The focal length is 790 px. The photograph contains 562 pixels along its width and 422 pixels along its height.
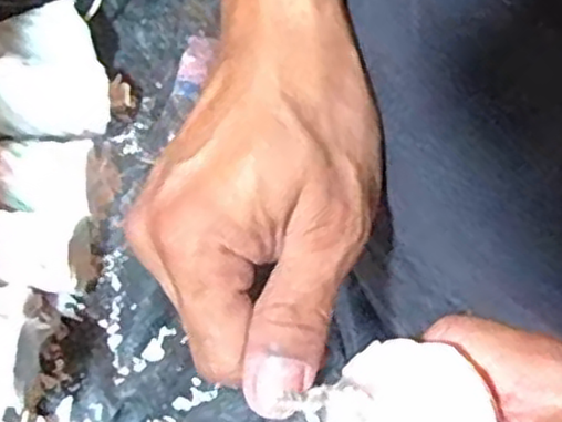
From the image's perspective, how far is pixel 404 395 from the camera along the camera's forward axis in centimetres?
24.5

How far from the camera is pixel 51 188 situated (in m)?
0.532

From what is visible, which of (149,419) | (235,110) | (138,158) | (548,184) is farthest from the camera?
(138,158)

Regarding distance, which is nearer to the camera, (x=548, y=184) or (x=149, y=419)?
(x=548, y=184)

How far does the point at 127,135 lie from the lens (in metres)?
0.597

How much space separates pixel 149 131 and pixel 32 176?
101mm

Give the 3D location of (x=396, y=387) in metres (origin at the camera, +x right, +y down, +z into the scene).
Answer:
(0.036, 0.055, 0.247)

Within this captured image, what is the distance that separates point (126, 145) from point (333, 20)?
1.174ft

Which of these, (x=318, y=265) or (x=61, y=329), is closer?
(x=318, y=265)

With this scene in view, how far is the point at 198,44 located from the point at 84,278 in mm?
201

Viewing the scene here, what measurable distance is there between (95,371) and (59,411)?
0.035m

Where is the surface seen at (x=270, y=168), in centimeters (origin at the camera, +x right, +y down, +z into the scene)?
(-0.3, -1.3, 23.8)

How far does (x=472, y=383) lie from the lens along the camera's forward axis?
0.783ft

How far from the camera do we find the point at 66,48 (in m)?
0.570

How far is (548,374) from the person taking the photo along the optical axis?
0.236 metres

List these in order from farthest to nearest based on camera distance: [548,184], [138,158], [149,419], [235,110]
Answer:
[138,158] > [149,419] > [235,110] > [548,184]

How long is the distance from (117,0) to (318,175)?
1.491 ft

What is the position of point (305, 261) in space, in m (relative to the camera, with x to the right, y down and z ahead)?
(0.008, 0.016, 0.243)

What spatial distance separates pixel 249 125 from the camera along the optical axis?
0.246 metres

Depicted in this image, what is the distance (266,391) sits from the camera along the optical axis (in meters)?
0.237

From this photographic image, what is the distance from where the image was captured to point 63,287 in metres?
0.529

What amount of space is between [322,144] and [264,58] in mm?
38

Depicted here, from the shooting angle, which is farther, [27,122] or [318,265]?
[27,122]
